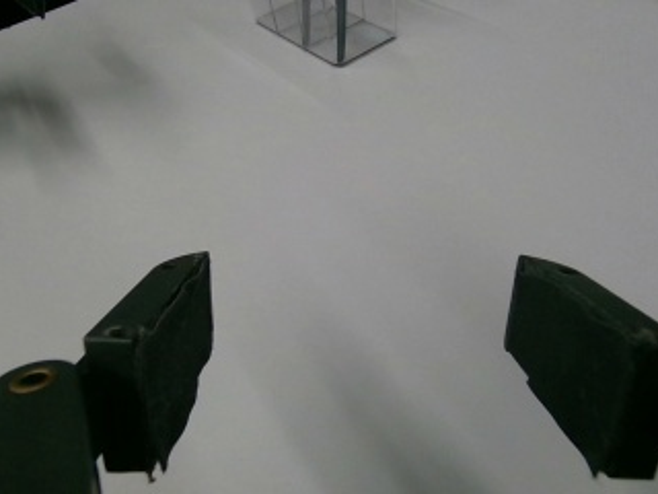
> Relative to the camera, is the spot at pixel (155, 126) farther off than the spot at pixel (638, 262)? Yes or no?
Yes.
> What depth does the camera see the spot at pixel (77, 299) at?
~9.0 in.
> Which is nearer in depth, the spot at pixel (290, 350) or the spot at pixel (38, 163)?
The spot at pixel (290, 350).
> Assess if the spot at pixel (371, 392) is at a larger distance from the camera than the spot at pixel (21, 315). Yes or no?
No.
